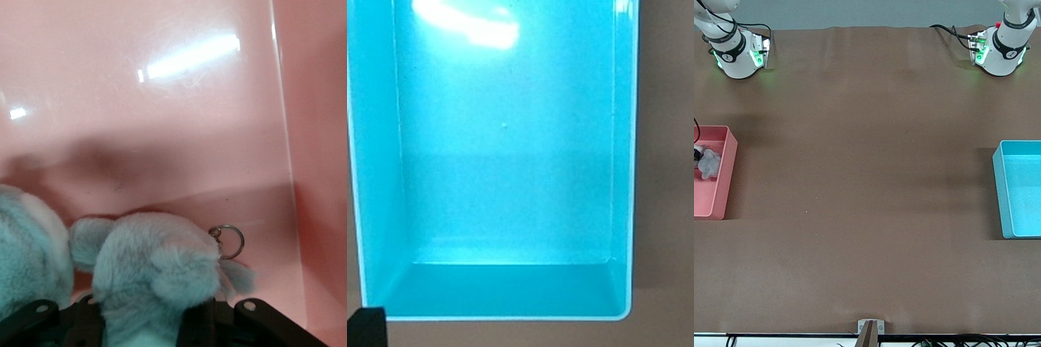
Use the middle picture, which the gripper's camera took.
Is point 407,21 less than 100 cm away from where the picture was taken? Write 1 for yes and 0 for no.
1
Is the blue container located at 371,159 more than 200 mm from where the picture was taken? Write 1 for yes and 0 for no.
1
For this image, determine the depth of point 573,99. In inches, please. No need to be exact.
21 in
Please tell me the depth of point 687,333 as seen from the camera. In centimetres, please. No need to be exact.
60 cm
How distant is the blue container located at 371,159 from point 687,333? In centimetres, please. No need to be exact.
39 cm
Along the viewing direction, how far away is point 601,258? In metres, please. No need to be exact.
0.59 m
